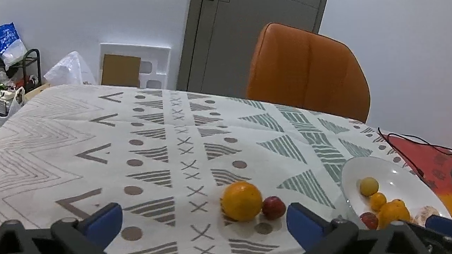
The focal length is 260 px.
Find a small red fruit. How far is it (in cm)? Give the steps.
Location: (273, 209)
Edge pixels: (263, 214), (282, 201)
Size in the image = sqrt((282 - 263)**2 + (214 - 201)**2) = 23 px
Physical size ~ 2.3 cm
Distance from the camera = focal length * physical size / size in the image = 260 * 2.3 / 23 = 26.0 cm
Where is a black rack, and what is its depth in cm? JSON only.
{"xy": [32, 57], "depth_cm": 143.7}
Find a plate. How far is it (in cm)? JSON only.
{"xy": [398, 184], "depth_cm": 31.6}
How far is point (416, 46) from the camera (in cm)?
79.4
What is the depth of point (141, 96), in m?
0.45
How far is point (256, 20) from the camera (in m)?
1.55
